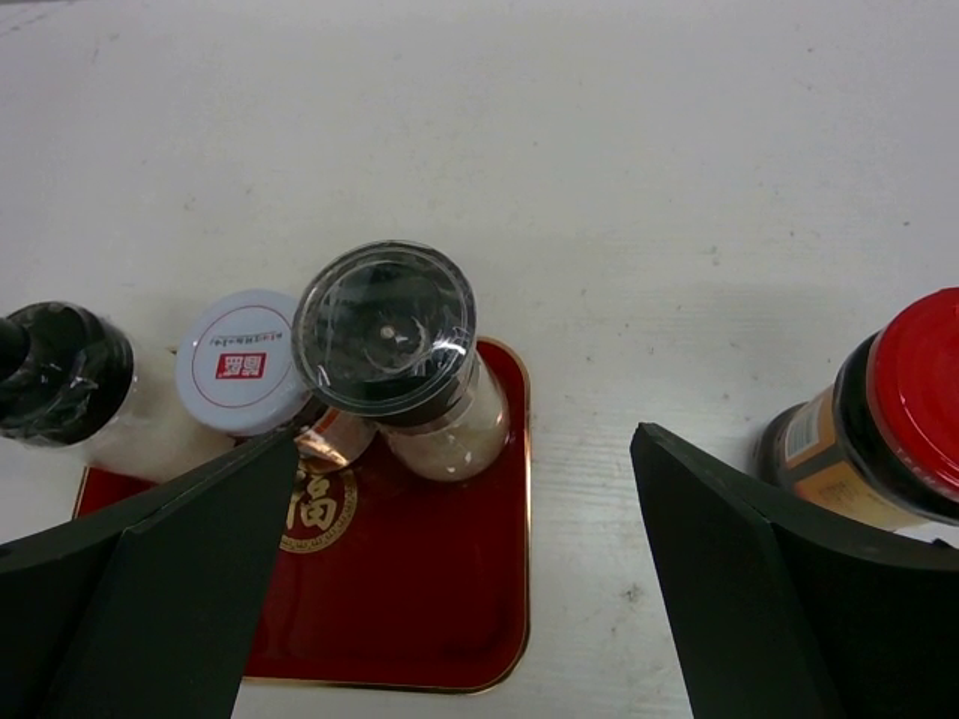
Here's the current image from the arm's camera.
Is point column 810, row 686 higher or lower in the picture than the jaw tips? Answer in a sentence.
Point column 810, row 686 is lower in the picture.
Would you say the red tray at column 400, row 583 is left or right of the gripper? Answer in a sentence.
For alignment with the red tray at column 400, row 583, the direction of travel is left.
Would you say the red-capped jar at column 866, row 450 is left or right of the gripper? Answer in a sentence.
For alignment with the red-capped jar at column 866, row 450, the direction of travel is right.
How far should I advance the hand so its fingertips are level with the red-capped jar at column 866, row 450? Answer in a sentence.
Measured along the approach axis, the fingertips are short of the red-capped jar at column 866, row 450 by 1.1 cm.
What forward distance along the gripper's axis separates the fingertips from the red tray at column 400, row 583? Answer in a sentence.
The forward offset of the red tray at column 400, row 583 from the gripper's fingertips along the gripper's axis is 2.3 cm.
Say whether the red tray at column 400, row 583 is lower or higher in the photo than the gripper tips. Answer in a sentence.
In the photo, the red tray at column 400, row 583 appears lower than the gripper tips.
